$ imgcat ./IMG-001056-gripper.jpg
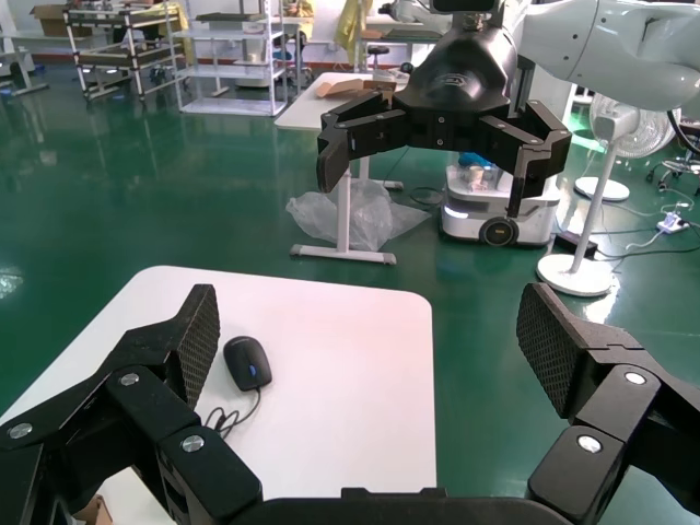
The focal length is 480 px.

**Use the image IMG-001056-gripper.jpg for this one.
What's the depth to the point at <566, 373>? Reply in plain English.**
12.4 cm or so.

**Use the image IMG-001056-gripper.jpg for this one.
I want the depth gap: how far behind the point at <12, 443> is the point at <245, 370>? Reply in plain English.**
Close to 59.8 cm.

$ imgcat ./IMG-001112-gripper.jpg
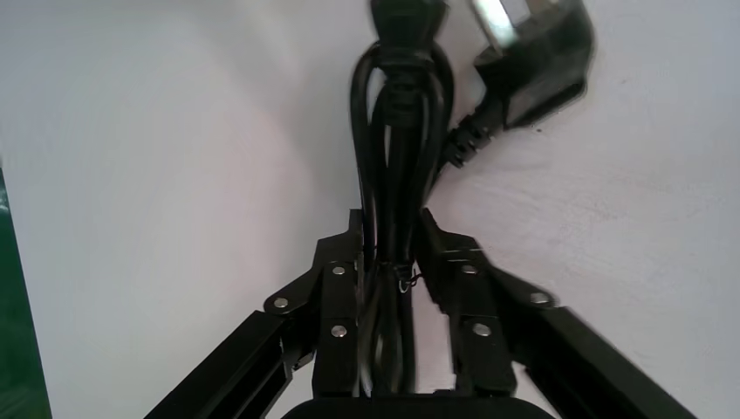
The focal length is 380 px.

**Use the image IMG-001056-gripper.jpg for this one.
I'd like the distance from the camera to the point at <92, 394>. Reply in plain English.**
10.2 cm or so.

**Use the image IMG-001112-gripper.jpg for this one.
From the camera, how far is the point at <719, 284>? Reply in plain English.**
Roughly 13.9 cm.

